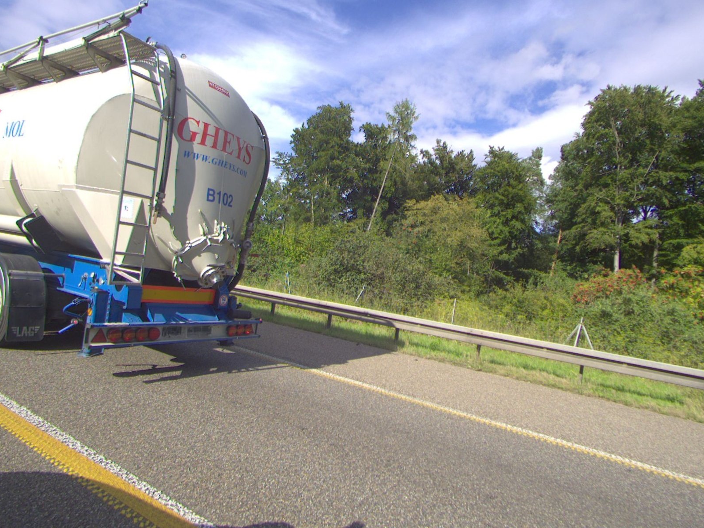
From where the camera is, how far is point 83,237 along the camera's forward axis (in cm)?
547

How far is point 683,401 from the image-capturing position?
25.2 feet

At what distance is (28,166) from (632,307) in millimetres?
16127

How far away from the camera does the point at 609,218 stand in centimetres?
4394

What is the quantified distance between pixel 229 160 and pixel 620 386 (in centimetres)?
836

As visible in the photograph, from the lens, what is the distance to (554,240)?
206 ft

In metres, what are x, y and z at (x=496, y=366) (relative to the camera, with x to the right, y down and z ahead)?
(3.06, 2.10, 9.10)

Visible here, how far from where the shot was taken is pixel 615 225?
146 feet

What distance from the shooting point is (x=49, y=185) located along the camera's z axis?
513 centimetres

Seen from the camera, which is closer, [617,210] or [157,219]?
[157,219]

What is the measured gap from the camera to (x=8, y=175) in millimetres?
5688

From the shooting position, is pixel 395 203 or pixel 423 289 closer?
pixel 423 289

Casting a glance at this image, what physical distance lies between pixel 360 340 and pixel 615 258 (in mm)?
52564

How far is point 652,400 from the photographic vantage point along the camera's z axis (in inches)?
294

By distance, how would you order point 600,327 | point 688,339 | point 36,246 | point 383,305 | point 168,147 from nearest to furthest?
point 168,147
point 36,246
point 688,339
point 600,327
point 383,305

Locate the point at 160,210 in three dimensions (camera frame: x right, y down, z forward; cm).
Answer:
(-196, -53, 453)

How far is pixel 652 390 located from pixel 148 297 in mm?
9566

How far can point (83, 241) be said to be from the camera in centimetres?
554

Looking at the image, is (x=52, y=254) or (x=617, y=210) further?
(x=617, y=210)

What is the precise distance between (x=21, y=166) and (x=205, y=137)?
7.97 ft

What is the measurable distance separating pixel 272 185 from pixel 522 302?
13138 millimetres

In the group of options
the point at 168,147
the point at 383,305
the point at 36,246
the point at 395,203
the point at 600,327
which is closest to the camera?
the point at 168,147

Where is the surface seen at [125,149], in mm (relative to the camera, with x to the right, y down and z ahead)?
(-2345, -1141, 4594)
